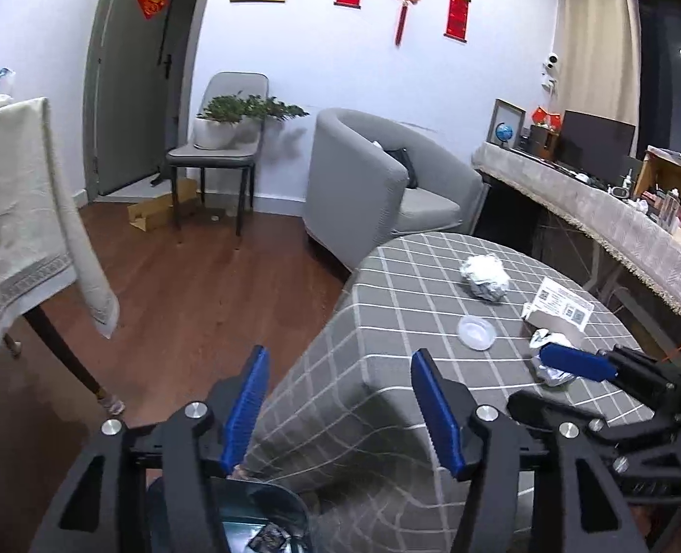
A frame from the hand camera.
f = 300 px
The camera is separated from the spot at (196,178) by 1.56 meters.
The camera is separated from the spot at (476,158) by 1.59 meters.
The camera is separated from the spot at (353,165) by 0.99 meters.
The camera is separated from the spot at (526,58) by 1.23 meters.
